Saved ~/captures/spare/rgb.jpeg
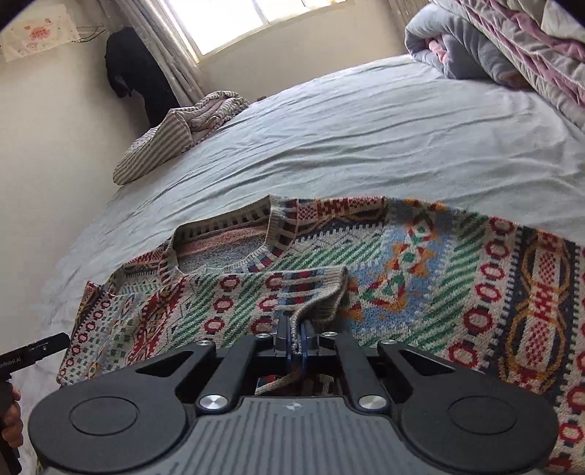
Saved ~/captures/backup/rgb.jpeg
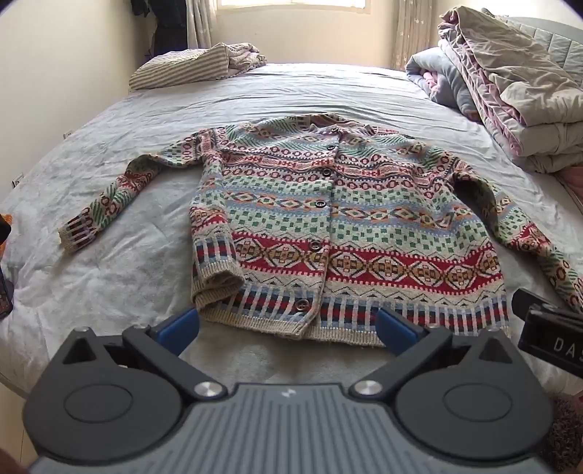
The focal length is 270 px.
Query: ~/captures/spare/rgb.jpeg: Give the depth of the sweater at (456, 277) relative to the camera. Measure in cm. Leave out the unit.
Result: 15.1
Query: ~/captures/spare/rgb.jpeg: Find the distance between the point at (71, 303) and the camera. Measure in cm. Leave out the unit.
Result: 43.4
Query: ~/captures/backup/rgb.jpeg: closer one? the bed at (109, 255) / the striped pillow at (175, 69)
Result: bed
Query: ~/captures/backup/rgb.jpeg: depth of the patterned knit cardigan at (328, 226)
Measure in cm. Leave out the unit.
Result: 31.7
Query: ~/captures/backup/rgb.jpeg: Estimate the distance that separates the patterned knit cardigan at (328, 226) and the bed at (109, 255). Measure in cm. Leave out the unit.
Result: 29.6
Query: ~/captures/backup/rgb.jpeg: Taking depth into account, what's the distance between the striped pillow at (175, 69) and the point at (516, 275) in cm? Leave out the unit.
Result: 137.2
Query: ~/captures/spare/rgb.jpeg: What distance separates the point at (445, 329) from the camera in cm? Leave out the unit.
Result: 13.4
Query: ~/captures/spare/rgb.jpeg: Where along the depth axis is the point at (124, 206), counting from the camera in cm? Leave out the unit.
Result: 77.7
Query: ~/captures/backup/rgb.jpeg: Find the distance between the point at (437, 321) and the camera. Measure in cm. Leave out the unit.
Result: 23.0
